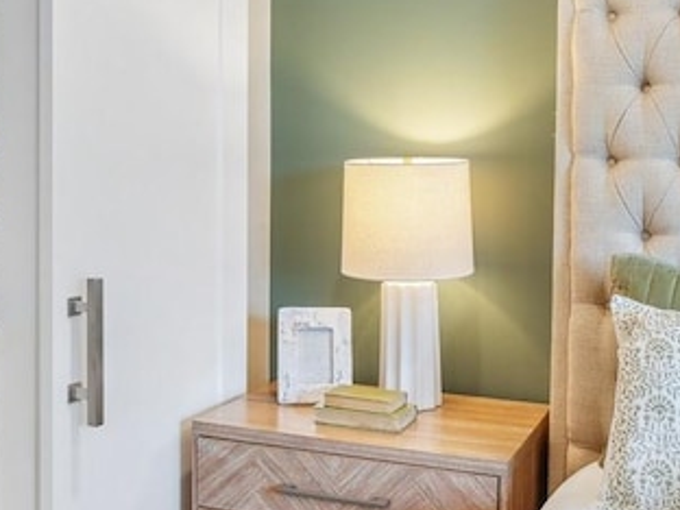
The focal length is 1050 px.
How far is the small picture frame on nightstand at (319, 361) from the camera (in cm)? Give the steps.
Opposite edges: (314, 307), (314, 404)
Actual span: about 26.0 cm
Span in pixels = 404 - 307 = 97 px
Depth = focal length * actual span / span in pixels = 1050 * 26.0 / 97 = 281.4 cm
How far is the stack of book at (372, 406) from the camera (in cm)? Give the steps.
Opposite edges: (315, 405), (416, 414)
Actual span: about 24.5 cm
Span in pixels = sqrt((416 - 315)^2 + (414 - 405)^2) = 101 px
Depth = focal length * actual span / span in pixels = 1050 * 24.5 / 101 = 254.7 cm
